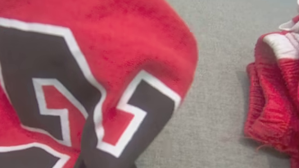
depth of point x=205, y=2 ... 33 centimeters
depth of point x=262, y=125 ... 18 centimeters
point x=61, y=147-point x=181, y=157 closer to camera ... point x=61, y=147
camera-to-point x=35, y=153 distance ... 10 centimeters
